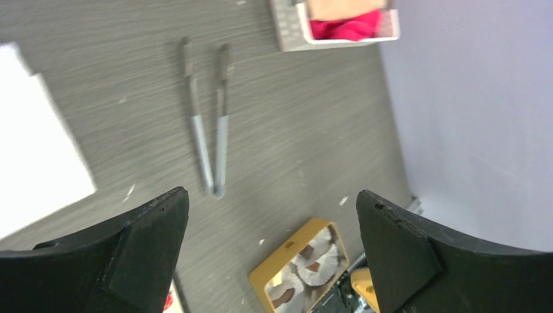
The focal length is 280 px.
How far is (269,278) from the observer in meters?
0.468

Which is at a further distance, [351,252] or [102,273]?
[351,252]

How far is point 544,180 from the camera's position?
0.620 metres

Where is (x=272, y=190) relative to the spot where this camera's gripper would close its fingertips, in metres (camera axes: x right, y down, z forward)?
(-0.004, 0.043, 0.378)

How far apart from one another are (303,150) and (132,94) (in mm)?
324

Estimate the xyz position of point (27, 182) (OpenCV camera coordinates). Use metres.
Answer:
(-0.264, 0.025, 0.296)

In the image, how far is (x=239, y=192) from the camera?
483 millimetres

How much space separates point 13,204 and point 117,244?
31.1 centimetres

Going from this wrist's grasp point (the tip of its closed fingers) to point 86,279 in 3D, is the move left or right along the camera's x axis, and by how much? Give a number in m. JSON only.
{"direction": "left", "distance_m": 0.044}

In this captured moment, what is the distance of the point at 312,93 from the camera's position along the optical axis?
1.925 ft

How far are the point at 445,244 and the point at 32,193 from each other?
38.2cm

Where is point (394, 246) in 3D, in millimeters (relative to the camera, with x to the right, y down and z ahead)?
(43, 32, 101)

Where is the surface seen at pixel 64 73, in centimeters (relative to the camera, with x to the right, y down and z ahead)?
(-25.4, -10.2, 33.4)

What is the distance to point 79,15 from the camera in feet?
1.124

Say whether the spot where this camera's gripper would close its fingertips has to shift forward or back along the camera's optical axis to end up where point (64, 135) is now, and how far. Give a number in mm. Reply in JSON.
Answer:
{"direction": "forward", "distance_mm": 170}

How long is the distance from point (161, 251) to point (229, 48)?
41.8cm

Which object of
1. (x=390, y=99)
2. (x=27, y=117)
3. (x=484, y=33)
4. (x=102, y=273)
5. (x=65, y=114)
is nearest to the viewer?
(x=102, y=273)

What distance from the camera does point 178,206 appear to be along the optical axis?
0.133 meters

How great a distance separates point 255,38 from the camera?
1.639 feet

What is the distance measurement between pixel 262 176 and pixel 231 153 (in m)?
0.076

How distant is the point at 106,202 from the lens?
363mm

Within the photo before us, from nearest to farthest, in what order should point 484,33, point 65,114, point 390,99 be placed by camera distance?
point 65,114 < point 484,33 < point 390,99

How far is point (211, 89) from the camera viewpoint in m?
0.450

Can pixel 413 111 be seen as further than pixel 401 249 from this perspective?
Yes

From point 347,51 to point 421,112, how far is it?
0.912ft

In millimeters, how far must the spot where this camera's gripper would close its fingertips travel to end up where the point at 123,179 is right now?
303
